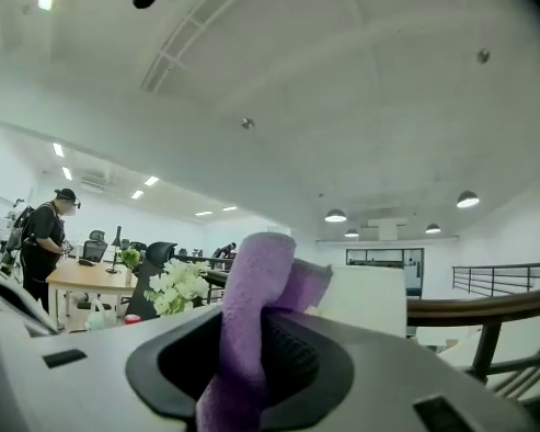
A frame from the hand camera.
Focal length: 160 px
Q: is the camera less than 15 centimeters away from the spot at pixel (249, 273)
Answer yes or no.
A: Yes.
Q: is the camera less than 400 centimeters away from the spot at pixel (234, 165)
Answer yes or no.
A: Yes.
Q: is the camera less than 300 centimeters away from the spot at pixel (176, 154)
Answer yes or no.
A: Yes.
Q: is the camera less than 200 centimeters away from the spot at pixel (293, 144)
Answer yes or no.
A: No.
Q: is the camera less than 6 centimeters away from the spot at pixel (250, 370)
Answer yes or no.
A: No.
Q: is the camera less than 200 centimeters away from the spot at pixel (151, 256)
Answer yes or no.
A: Yes.
